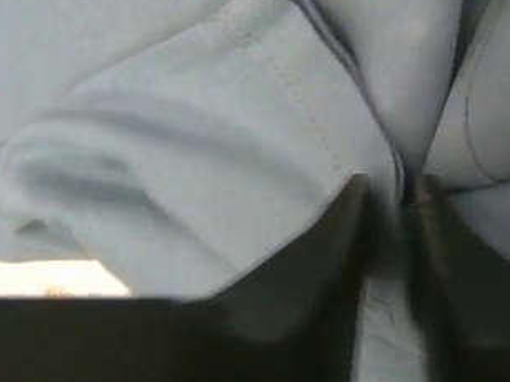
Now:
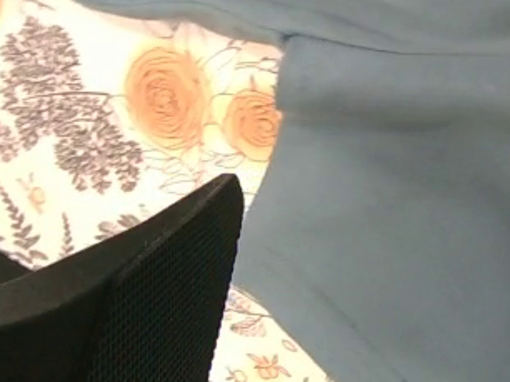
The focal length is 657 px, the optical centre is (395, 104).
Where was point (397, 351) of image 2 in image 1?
out of view
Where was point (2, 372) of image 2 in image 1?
on the gripper
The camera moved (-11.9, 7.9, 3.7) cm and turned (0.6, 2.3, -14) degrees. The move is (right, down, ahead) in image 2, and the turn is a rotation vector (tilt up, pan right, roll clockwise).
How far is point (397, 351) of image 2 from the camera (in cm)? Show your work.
In image 1: out of view, so can't triangulate
Estimated depth ≈ 22.7 cm
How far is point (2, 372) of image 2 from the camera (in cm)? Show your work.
In image 1: it moves with the camera, so can't triangulate
Estimated depth ≈ 6.0 cm
